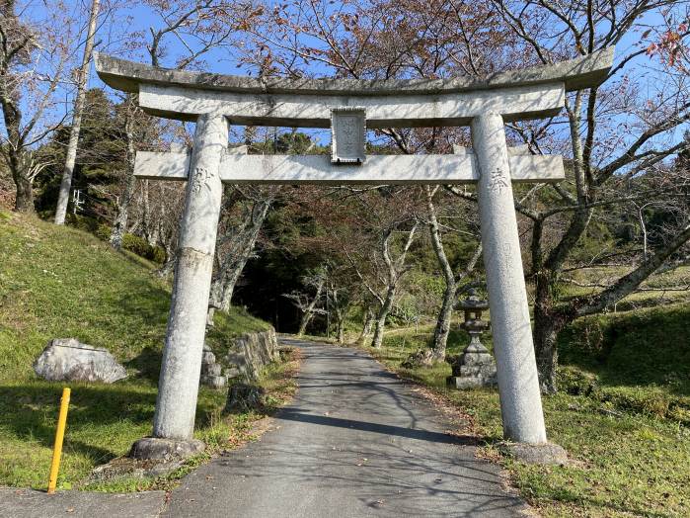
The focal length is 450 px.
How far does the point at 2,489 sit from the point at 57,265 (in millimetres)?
9568

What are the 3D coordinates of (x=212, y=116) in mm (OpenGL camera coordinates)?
(-1850, 1995, -6280)

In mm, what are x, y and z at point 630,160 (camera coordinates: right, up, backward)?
(5373, 1849, -8447)

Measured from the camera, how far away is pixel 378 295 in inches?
1017

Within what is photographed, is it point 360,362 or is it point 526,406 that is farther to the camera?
point 360,362

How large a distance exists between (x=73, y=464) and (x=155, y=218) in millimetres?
20744

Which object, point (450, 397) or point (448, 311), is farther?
point (448, 311)

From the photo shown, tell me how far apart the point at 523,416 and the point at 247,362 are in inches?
317

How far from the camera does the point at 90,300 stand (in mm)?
11820

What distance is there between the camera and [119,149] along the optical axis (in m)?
19.4

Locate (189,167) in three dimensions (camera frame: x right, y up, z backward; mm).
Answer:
(-2146, 1256, -6178)

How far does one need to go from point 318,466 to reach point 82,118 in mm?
16382

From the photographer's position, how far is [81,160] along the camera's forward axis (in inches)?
974

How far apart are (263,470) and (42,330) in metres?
7.83

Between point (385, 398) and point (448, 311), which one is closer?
point (385, 398)

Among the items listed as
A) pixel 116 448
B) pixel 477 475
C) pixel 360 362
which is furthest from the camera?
pixel 360 362

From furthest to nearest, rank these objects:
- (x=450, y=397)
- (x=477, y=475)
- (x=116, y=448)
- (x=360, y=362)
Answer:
(x=360, y=362), (x=450, y=397), (x=116, y=448), (x=477, y=475)

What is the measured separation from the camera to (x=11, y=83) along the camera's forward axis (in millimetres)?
12041

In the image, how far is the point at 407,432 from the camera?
6.56m

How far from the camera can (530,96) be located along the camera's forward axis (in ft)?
20.5

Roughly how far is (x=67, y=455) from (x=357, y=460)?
363cm

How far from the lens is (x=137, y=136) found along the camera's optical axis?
673 inches

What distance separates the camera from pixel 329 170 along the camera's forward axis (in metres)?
6.24
